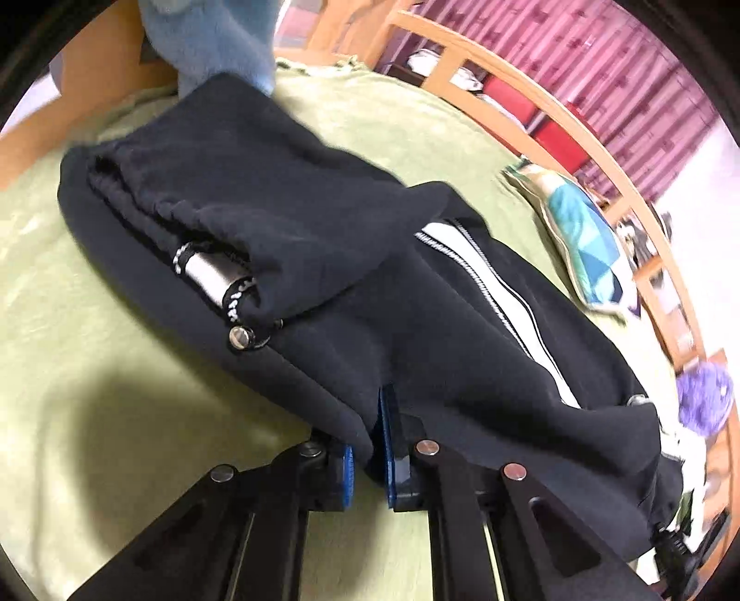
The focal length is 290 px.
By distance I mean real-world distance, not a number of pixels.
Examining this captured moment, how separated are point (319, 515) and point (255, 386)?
0.06 metres

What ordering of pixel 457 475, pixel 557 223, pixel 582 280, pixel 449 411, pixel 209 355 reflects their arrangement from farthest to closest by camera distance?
pixel 557 223 > pixel 582 280 > pixel 449 411 > pixel 209 355 > pixel 457 475

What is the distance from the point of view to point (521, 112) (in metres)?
1.23

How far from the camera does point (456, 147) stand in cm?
45.4

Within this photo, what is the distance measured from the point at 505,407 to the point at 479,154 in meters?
0.56

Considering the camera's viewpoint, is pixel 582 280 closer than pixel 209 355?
No

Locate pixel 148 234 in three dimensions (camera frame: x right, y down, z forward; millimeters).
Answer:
(-114, -45, 111)

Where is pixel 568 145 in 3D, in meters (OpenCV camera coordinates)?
(1.303, -1.134, 1.213)

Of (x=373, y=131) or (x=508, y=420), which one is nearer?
(x=508, y=420)

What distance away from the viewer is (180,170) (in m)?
0.14

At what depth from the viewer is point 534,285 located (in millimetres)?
250

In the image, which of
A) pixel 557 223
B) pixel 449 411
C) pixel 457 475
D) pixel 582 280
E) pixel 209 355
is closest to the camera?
pixel 457 475

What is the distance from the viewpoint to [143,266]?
0.339ft

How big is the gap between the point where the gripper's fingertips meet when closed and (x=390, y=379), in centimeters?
1.5

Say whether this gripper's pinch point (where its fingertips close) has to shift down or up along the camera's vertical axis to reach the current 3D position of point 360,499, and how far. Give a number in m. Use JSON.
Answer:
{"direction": "down", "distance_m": 0.047}

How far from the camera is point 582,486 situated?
149 mm

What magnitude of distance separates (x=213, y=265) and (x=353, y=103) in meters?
0.43

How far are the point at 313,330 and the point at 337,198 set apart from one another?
0.11 m

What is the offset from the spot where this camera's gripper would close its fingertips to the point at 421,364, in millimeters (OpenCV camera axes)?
(29, -12, 15)

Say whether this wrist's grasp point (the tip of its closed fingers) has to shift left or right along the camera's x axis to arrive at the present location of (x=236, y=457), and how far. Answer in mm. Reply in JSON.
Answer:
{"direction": "left", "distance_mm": 55}

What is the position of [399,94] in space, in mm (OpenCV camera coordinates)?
(80, -540, 512)

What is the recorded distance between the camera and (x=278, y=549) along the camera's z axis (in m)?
0.04

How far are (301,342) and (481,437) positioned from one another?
108 millimetres

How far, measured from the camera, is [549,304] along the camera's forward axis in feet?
0.82

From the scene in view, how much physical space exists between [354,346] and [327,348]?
0.57 inches

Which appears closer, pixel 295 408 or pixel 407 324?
pixel 295 408

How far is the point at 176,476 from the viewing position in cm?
8.5
